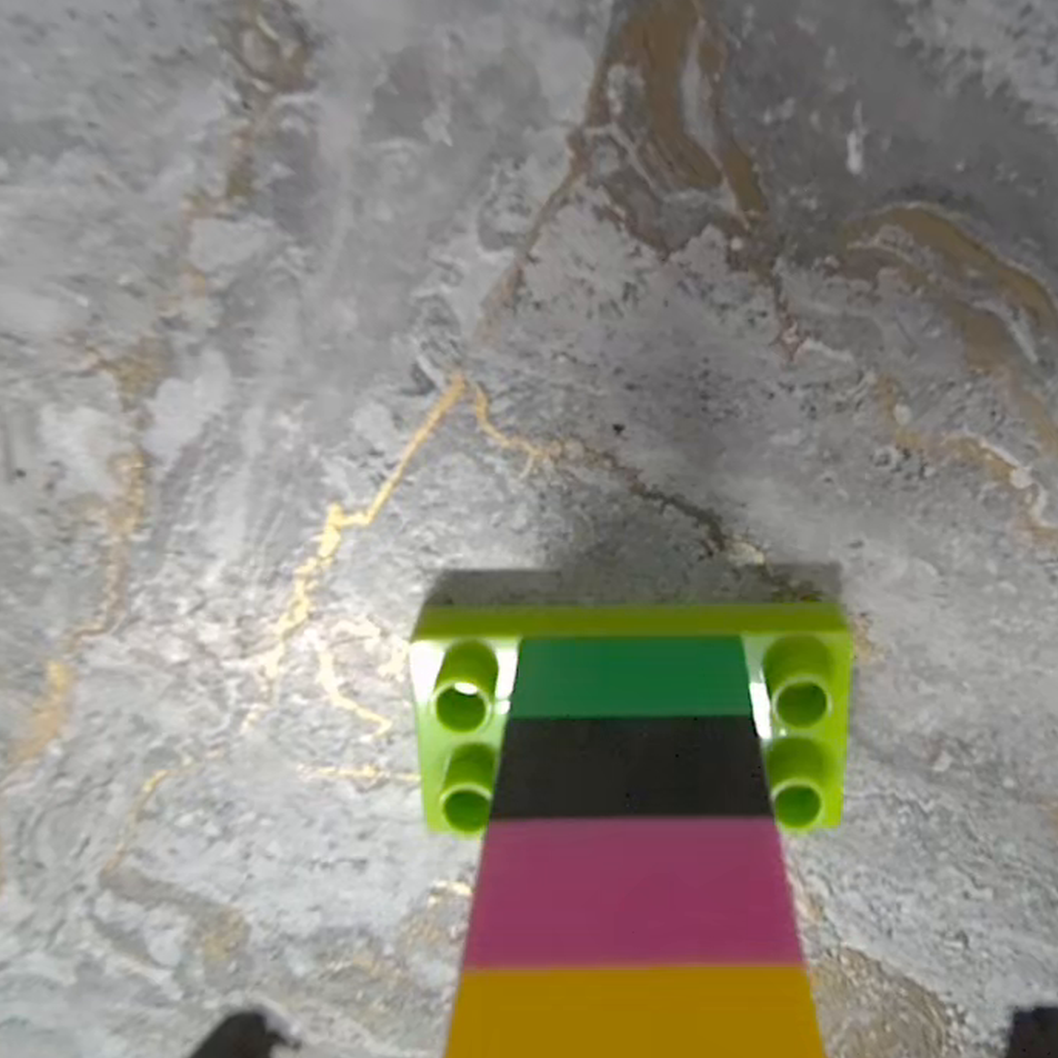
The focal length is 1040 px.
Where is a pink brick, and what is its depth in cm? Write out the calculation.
Location: (591, 893)
Edge pixels: (476, 893), (789, 889)
Size in the image = sqrt((789 - 476)^2 + (893 - 889)^2) = 313 px
Physical size ≈ 3.0 cm
Distance = focal length * physical size / size in the image = 1040 * 3.0 / 313 = 10.0 cm
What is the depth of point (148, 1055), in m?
0.184
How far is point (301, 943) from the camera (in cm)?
17.7
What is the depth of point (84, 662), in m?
0.159
